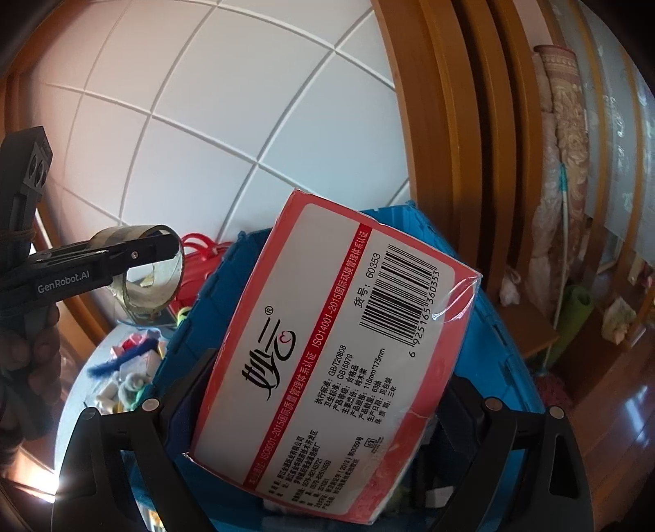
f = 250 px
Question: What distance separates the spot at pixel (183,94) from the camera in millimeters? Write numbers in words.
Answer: Five hundred twenty-five millimetres

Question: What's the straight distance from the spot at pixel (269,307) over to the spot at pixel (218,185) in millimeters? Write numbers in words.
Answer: Seven hundred sixty millimetres

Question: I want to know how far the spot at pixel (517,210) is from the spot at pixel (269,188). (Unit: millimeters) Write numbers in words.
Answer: Eight hundred seventeen millimetres

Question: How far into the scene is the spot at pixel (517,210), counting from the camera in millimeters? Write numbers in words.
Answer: Six hundred thirty-seven millimetres

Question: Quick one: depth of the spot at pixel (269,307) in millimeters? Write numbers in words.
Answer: Eighty-three millimetres

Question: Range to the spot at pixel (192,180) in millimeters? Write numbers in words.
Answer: Six hundred eighty-seven millimetres

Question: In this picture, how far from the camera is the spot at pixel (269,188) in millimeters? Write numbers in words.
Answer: Seven hundred twenty-seven millimetres

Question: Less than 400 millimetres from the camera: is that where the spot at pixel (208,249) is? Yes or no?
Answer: No

